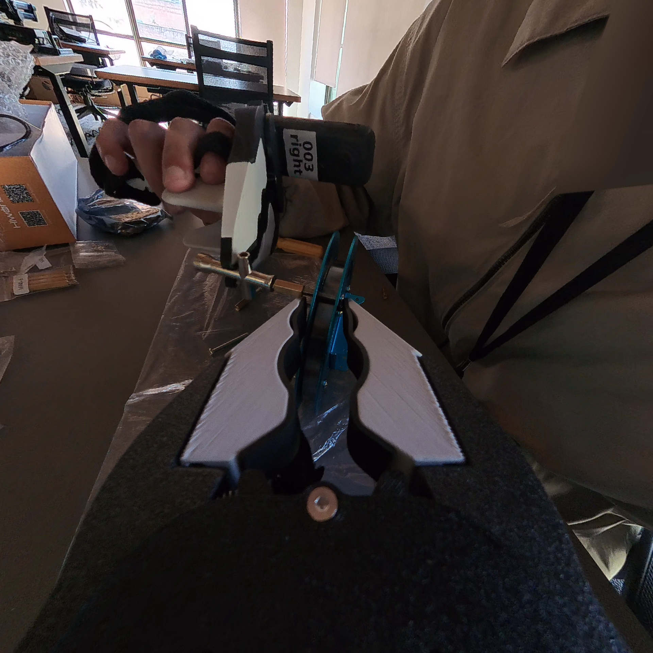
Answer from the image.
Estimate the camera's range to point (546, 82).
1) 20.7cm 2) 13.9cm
1
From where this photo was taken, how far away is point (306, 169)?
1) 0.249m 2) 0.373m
1
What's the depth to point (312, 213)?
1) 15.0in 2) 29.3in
1
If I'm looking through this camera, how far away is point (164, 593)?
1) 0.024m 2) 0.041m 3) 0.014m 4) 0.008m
2
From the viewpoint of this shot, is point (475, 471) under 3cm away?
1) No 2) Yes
1
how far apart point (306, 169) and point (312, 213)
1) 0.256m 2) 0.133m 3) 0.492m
2
